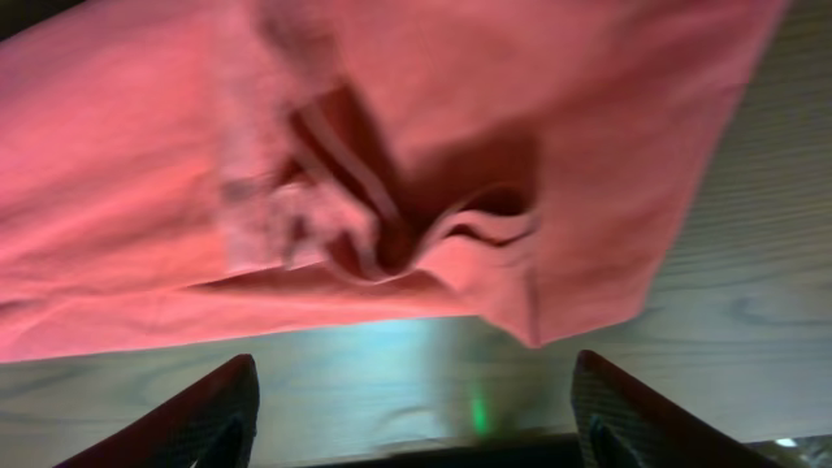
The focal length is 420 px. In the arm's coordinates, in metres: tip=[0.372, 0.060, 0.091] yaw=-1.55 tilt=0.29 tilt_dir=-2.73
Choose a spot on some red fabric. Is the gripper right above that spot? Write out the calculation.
Red fabric: pixel (295, 164)
Going straight down, the gripper lands at: (387, 174)
Gap right in the image ≈ -0.034 m
Gap up in the image ≈ 0.008 m
Image right, in the arm's axes = (cos(yaw), sin(yaw)) = (cos(-1.55), sin(-1.55)) = (0.021, -1.000)
Image up, in the arm's axes = (-sin(yaw), cos(yaw)) = (1.000, 0.021)
Move = gap right × image right + gap up × image up = -0.034 × (0.021, -1.000) + 0.008 × (1.000, 0.021) = (0.007, 0.034) m
Goal = tip + move = (0.372, 0.060) + (0.007, 0.034) = (0.379, 0.094) m
Length of the move = √(0.007² + 0.034²) = 0.035 m
Lined up (within 0.02 m)? 0.035 ≥ 0.02, so no
